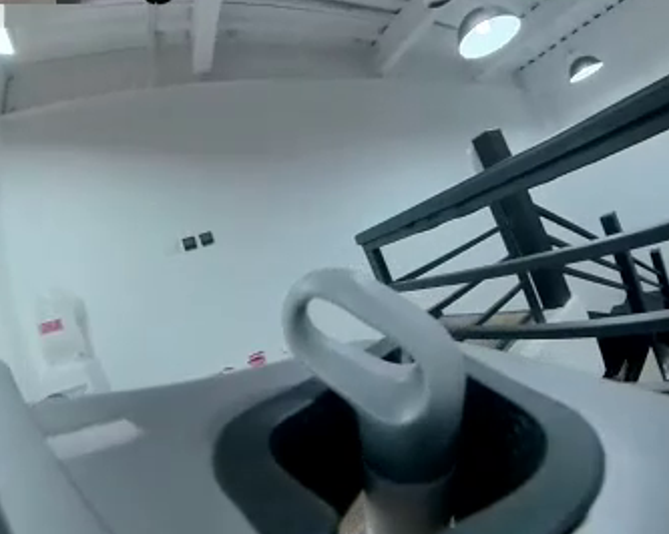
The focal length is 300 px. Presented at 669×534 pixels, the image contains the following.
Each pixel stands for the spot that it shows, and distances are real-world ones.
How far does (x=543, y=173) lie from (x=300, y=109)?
2403 millimetres

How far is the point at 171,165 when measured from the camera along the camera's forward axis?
6.852ft

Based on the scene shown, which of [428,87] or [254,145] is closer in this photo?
[254,145]

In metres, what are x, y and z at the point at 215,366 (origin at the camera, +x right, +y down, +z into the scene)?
(-0.811, 0.680, 2.123)

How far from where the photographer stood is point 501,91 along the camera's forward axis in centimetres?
347.8

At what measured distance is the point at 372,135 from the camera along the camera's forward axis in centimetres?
265.1

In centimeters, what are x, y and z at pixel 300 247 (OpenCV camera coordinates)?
(-26.2, -14.1, 237.3)

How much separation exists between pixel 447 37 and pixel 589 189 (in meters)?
3.35

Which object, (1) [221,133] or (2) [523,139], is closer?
(1) [221,133]

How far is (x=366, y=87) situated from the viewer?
266.6cm

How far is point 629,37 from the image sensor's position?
200.8cm

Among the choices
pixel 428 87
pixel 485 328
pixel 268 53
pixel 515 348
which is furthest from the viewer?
pixel 428 87

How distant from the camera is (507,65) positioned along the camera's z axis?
3414 millimetres

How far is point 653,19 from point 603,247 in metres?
4.89

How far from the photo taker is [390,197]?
2.68 metres

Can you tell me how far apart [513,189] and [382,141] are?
2387 mm

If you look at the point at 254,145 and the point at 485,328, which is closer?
the point at 485,328

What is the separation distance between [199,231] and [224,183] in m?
0.39

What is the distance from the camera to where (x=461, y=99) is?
3.14 meters

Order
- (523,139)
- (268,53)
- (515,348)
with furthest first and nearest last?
1. (523,139)
2. (268,53)
3. (515,348)

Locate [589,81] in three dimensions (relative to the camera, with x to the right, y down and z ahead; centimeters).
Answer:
(366.8, -265.6, 281.2)

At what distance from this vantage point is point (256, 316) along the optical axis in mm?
2235

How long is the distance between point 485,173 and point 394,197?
7.142 ft
